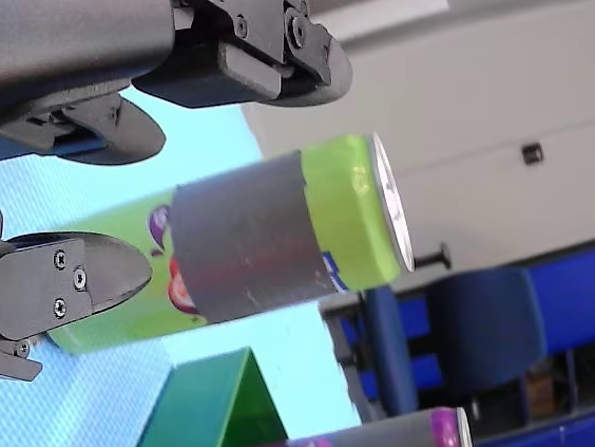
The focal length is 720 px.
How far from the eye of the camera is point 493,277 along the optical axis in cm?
225.3

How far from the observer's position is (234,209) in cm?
24.1

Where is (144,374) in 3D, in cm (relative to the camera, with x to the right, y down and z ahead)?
(-7.5, 7.4, 34.1)

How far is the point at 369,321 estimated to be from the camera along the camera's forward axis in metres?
2.126

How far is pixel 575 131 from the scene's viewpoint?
2.301 m

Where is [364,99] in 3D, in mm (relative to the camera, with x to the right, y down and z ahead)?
(230, -418, 2365)

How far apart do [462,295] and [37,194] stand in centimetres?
210.1

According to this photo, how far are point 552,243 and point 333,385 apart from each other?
196.3 centimetres

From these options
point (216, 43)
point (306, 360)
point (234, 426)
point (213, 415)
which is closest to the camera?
point (216, 43)

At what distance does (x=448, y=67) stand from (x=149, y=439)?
2.150 m

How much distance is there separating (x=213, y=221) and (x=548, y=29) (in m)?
2.254

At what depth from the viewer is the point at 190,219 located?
245mm

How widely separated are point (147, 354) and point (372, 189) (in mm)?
172

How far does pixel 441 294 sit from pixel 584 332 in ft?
2.513

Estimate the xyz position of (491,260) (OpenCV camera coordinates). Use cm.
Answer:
(71.2, 12.6, 251.1)

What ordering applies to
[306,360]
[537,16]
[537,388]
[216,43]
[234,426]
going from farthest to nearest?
[537,388] → [537,16] → [306,360] → [234,426] → [216,43]

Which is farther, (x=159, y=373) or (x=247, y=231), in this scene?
(x=159, y=373)

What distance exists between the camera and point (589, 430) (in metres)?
2.713

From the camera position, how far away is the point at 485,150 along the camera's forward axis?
2369 mm

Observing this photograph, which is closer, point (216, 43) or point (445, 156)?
point (216, 43)

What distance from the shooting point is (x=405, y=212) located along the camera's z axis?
8.150 ft

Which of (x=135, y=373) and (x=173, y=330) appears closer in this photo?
(x=173, y=330)

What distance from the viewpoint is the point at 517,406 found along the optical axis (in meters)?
2.965
